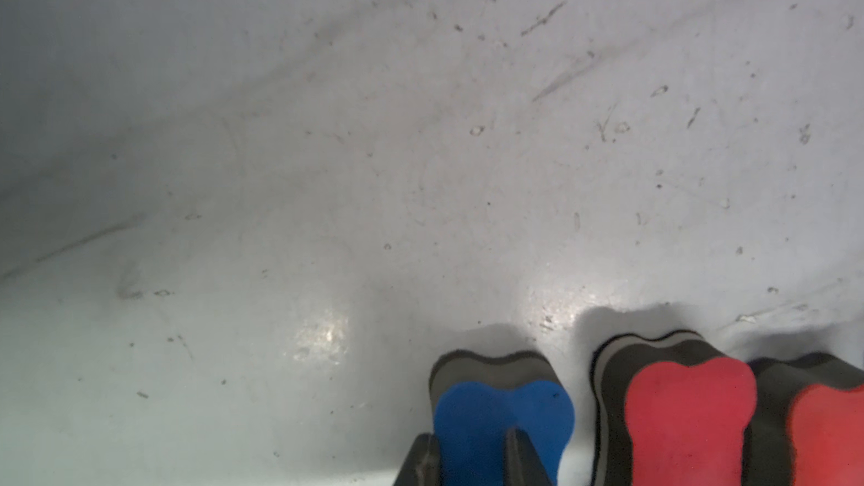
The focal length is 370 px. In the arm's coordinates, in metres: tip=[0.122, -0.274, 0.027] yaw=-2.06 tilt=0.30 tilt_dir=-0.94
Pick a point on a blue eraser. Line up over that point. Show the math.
Blue eraser: pixel (492, 408)
Where the gripper would land: (462, 446)
Offset right in the picture: about 0.007 m
Offset up in the picture: about 0.015 m
Picture right, in the arm's axes = (cos(yaw), sin(yaw)) = (cos(-2.06), sin(-2.06)) = (-0.470, -0.883)
Picture up, in the arm's axes = (-sin(yaw), cos(yaw)) = (0.883, -0.470)
Move = offset right * picture right + offset up * picture up = 0.007 * (-0.470, -0.883) + 0.015 * (0.883, -0.470) = (0.010, -0.013) m
Goal = tip + move = (0.122, -0.274) + (0.010, -0.013) = (0.132, -0.287) m
Length of the move = sqrt(0.010^2 + (-0.013)^2) = 0.016 m
Already lined up (within 0.02 m)? 0.016 < 0.02, so yes
